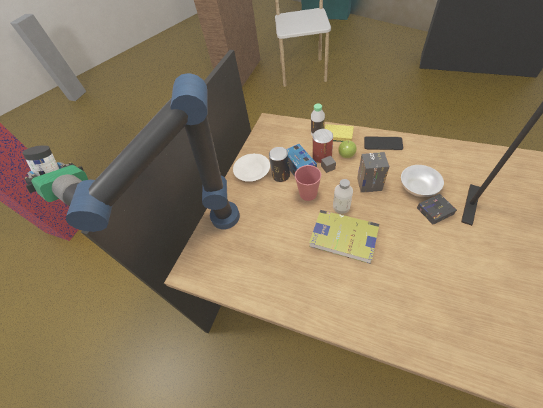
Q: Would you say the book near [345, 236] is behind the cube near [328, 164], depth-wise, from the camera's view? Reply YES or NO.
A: NO
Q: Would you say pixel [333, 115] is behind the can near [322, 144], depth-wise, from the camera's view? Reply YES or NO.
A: YES
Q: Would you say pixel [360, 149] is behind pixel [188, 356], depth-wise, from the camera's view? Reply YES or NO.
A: NO
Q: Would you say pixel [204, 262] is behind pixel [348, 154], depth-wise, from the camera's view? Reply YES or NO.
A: NO
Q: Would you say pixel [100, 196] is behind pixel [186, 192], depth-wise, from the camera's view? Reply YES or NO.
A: NO
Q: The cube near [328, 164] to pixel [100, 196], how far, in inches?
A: approx. 28.9 inches
